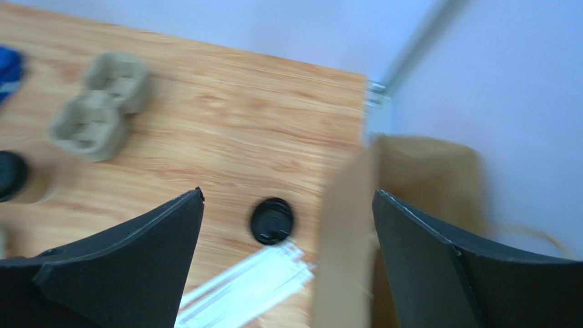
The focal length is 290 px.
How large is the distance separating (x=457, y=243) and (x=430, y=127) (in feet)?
1.628

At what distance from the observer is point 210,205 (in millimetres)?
596

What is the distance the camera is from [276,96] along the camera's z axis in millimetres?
692

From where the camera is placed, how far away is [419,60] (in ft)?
2.017

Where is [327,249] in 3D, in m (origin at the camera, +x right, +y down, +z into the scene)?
(0.068, 0.151, 0.509)

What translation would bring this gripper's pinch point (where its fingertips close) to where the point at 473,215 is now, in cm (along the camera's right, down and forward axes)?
(21.5, 4.3, 18.7)

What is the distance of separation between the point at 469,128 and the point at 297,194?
0.336m

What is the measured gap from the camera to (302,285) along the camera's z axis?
0.562 m

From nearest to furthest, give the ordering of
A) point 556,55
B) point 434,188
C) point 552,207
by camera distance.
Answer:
point 552,207
point 556,55
point 434,188

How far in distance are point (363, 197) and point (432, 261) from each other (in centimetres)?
27.1

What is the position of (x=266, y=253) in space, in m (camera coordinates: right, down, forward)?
(-0.042, 0.176, 0.572)

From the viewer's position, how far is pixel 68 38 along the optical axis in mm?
681

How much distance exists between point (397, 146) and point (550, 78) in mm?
164

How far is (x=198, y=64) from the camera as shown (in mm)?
697

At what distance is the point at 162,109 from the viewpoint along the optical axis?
650 millimetres

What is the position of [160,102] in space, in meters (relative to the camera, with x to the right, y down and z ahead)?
(-0.286, -0.135, 0.655)

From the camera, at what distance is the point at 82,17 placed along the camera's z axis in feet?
2.303

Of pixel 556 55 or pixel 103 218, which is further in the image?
pixel 103 218

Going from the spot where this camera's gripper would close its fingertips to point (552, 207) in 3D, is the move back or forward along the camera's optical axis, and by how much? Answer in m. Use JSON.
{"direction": "forward", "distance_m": 0.117}

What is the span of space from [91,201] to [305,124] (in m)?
0.469

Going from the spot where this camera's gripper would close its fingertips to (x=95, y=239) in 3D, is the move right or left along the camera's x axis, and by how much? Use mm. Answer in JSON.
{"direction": "left", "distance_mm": 56}

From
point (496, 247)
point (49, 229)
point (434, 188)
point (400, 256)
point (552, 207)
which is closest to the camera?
point (496, 247)

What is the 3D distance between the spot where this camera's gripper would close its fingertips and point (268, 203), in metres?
0.420

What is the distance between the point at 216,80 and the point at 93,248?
2.160 feet

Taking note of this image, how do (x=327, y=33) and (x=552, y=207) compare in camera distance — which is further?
(x=327, y=33)

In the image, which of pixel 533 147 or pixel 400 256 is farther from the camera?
pixel 533 147

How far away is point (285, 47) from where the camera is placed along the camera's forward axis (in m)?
0.689
